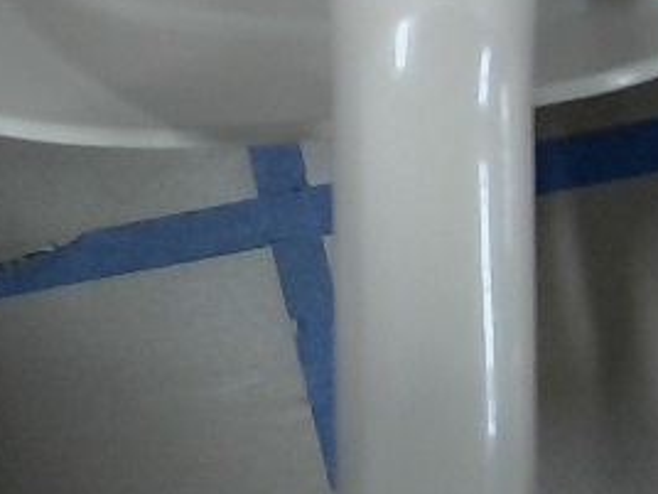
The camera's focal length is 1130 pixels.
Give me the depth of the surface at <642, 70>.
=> 18.5 centimetres
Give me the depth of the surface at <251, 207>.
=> 21.4 centimetres
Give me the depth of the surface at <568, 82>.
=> 18.6 centimetres
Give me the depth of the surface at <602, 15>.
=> 19.1 centimetres
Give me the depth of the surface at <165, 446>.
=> 23.2 centimetres
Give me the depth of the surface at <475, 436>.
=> 12.2 centimetres
